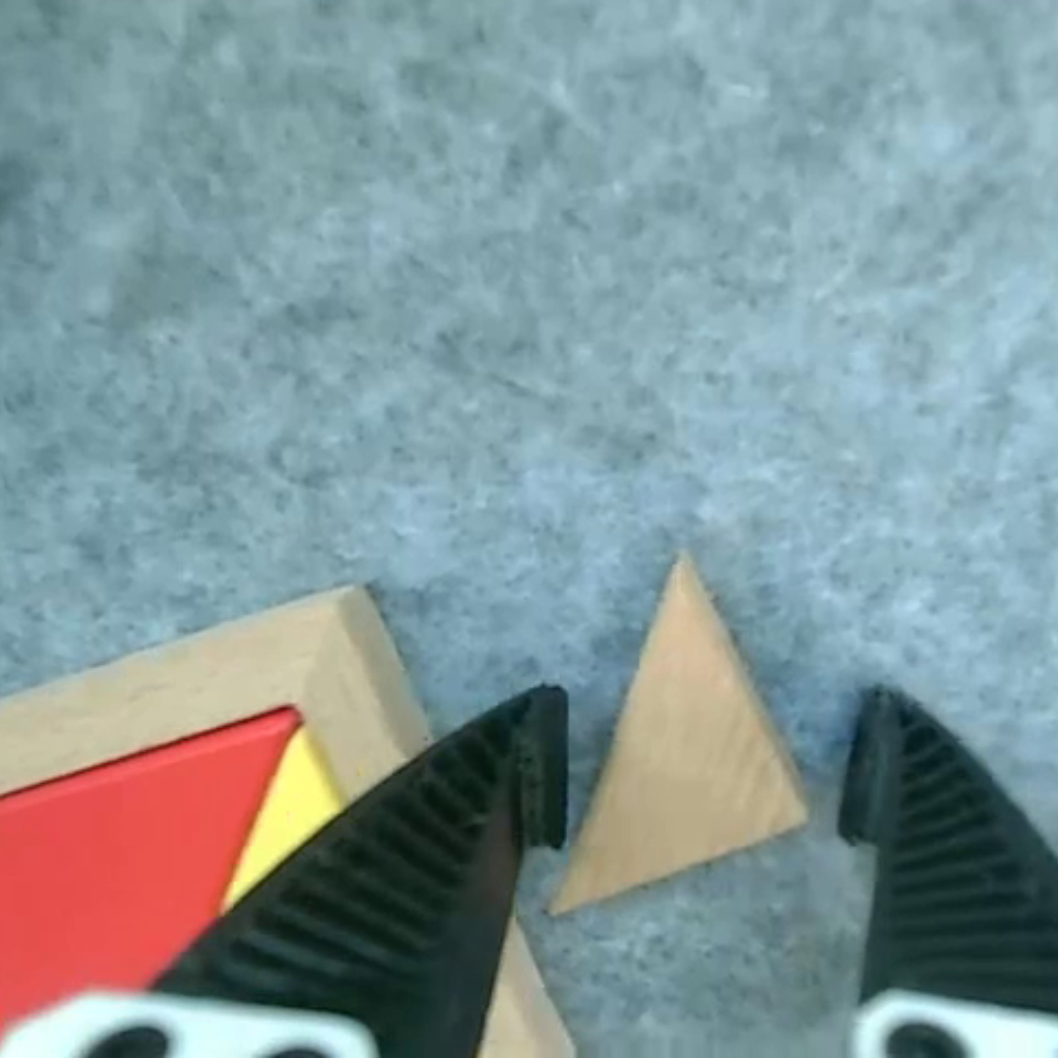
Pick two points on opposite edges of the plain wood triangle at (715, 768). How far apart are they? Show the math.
Actual size ≈ 2.3 cm
Endpoints: (616, 733), (805, 800)
Size in the image = √((805 - 616)² + (800 - 733)²) = 201 px
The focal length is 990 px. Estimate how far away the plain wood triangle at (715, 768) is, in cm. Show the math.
Distance = focal length · actual size / size in the image = 990 · 2.3 / 201 = 11.3 cm
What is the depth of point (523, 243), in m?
0.106
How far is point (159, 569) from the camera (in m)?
0.123
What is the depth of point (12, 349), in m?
0.116
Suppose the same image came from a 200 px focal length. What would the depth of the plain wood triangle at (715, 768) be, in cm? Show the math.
Distance = focal length · actual size / size in the image = 200 · 2.3 / 201 = 2.3 cm
